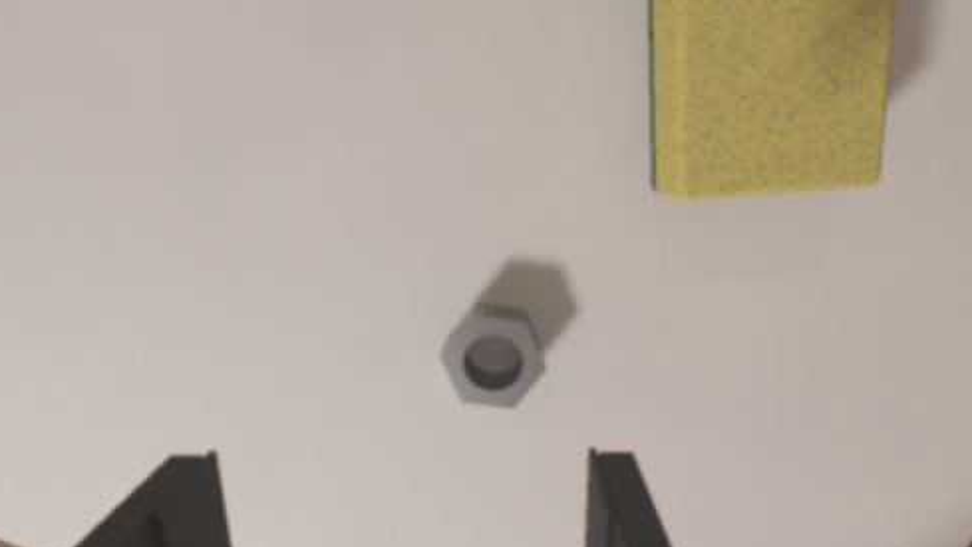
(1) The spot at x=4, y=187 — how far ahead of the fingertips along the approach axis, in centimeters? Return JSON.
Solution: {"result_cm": 12.0}
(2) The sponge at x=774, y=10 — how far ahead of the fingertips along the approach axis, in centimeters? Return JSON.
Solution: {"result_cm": 8.0}
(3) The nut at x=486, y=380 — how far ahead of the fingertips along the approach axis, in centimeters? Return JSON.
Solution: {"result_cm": 10.7}
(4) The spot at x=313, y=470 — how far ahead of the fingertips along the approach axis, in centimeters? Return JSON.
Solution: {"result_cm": 11.7}
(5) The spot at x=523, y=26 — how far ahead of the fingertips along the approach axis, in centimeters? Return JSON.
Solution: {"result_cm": 11.7}
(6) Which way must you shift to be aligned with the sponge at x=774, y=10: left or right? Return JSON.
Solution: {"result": "right"}
